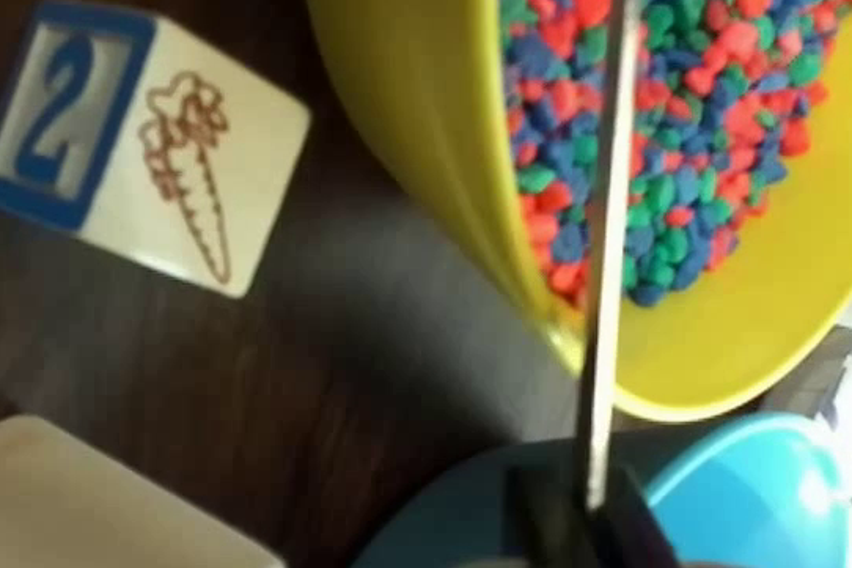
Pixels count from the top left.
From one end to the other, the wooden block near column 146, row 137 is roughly 4.1cm.
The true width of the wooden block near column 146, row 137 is 2.9cm.
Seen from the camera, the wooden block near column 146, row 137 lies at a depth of 14.7cm.
